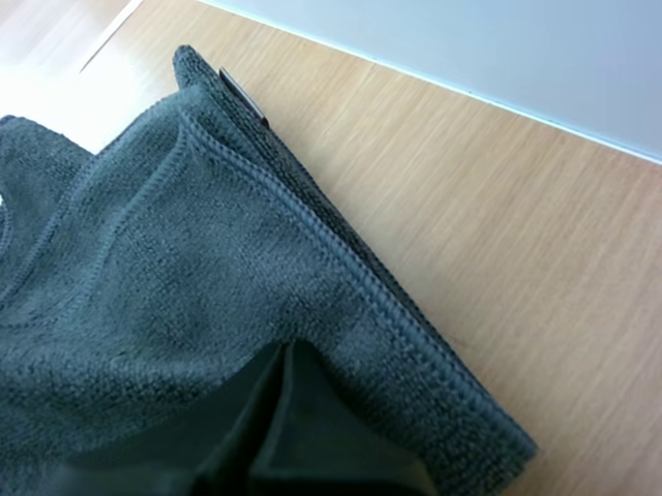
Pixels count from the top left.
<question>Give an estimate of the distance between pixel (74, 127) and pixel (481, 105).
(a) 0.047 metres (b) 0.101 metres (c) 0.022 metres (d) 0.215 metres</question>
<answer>(d) 0.215 metres</answer>
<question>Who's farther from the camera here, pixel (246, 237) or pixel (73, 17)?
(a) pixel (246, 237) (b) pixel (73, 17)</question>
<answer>(b) pixel (73, 17)</answer>
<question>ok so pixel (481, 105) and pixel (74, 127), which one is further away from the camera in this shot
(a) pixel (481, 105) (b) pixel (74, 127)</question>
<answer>(b) pixel (74, 127)</answer>
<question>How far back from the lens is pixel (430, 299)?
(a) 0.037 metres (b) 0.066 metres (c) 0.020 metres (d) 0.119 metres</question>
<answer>(d) 0.119 metres</answer>
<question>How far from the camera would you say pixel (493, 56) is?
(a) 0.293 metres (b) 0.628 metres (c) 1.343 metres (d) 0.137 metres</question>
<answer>(d) 0.137 metres</answer>
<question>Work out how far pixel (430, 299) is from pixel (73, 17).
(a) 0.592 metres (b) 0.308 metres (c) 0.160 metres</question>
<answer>(b) 0.308 metres</answer>
